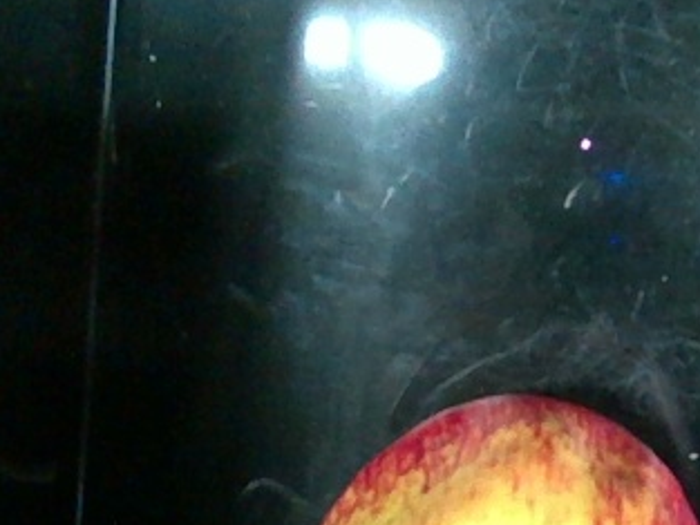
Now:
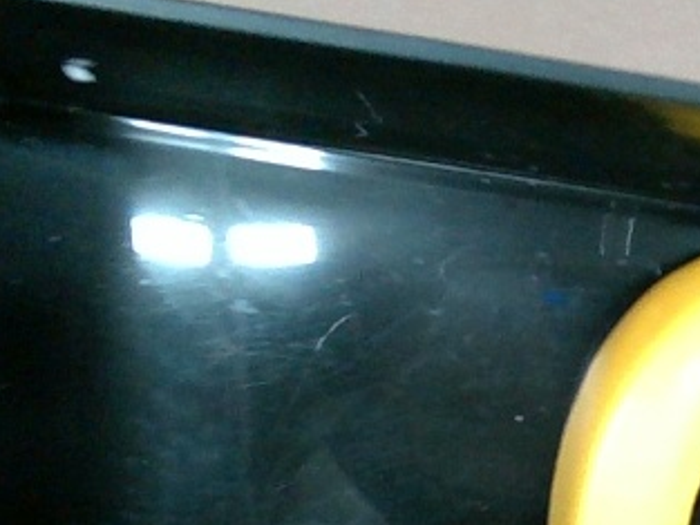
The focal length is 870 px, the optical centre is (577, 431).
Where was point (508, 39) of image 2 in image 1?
out of view
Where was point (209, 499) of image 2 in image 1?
[450, 267]
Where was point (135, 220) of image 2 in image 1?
out of view
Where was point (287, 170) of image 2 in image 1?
out of view
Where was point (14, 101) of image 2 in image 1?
out of view
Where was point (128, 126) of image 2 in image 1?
out of view
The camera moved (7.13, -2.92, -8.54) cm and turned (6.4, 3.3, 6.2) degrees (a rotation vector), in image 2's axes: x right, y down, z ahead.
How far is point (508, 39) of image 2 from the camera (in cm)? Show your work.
In image 1: out of view, so can't triangulate
Depth ≈ 23.0 cm
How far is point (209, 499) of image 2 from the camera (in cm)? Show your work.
In image 1: (450, 267)
Lens distortion: small
Without the rotation = (450, 267) rotated by (-6.4, -3.3, -6.2) degrees = (389, 382)
Shift in x = 389 - 209 = 180 px
Pixels from centre = 389 - 577 = -188 px
Depth = (focal length · move right - pixels from centre · move ahead) / shift = (870 · 7.13 - (-188) · (-8.54)) / 180 = (6203.1 - 1605.52) / 180 = 4597.58 / 180 = 25.5 cm
